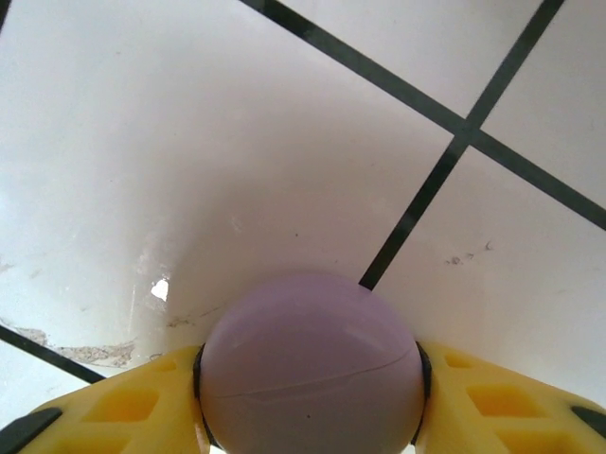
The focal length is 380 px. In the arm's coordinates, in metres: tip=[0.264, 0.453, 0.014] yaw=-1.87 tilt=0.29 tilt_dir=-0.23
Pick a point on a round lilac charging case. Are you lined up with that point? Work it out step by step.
Round lilac charging case: at (311, 364)
Where the gripper would land: (311, 368)
Gap right in the image: about 0.000 m
Gap up in the image: about 0.010 m
Image right, in the arm's axes = (cos(yaw), sin(yaw)) = (cos(-1.87), sin(-1.87)) = (-0.295, -0.956)
Image up, in the arm's axes = (-sin(yaw), cos(yaw)) = (0.956, -0.295)
Move = gap right * image right + gap up * image up = 0.000 * (-0.295, -0.956) + 0.010 * (0.956, -0.295) = (0.010, -0.003) m
Goal = tip + move = (0.264, 0.453) + (0.010, -0.003) = (0.274, 0.450) m
Distance to move = sqrt(0.010^2 + (-0.003)^2) = 0.010 m
Lined up (within 0.02 m)? 0.010 < 0.02, so yes
